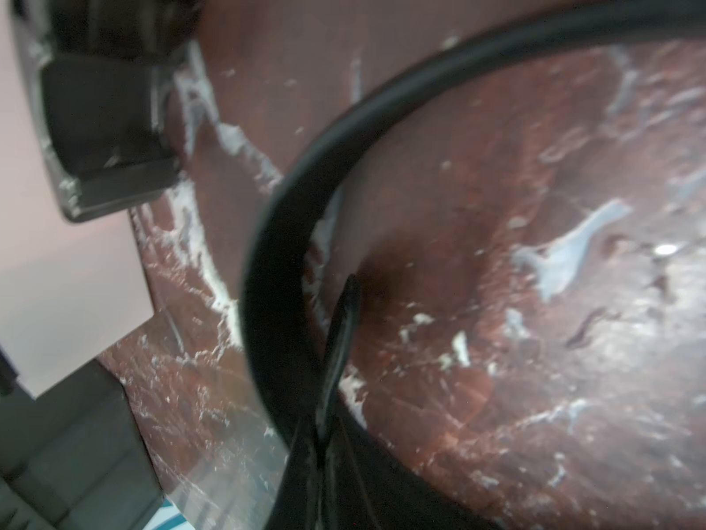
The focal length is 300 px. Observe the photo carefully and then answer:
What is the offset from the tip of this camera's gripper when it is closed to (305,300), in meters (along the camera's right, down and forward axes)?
(-0.009, -0.036, 0.027)

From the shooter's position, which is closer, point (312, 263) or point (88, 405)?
point (312, 263)

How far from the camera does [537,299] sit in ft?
0.277

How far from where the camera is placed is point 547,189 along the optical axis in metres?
0.073

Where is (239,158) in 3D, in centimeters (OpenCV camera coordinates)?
(-4.2, -3.6, 10.4)

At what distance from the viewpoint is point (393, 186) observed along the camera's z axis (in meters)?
0.086

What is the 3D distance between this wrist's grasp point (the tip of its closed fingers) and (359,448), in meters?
0.050

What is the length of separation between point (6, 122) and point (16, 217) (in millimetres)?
34

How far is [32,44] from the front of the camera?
0.066 meters

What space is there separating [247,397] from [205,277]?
3.21 inches

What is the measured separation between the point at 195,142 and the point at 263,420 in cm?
15.7

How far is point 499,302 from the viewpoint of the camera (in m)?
0.089

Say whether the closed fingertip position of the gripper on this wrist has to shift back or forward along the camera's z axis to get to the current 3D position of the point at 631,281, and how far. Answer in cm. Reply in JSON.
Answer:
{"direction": "back", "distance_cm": 2.1}

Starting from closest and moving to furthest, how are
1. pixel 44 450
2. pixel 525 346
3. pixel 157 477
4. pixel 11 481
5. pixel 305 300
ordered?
pixel 525 346 < pixel 305 300 < pixel 11 481 < pixel 44 450 < pixel 157 477

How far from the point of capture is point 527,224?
0.254ft

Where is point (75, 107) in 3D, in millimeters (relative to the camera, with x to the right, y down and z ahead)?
(-87, -46, 82)

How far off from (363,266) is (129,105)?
0.098m

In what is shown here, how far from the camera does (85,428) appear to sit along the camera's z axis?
273 millimetres

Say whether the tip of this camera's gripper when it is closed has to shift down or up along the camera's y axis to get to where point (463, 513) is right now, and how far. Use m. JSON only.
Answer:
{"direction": "down", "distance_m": 0.050}

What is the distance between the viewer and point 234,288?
13.9cm

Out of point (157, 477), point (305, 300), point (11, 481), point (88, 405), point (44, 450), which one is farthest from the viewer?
point (157, 477)

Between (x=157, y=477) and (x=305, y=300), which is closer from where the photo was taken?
(x=305, y=300)

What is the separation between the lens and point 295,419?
0.371ft

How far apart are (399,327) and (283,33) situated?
0.301 ft

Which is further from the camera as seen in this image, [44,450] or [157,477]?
[157,477]

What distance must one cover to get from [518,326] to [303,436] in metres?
0.066

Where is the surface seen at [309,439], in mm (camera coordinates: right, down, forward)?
(-13, 45, 82)
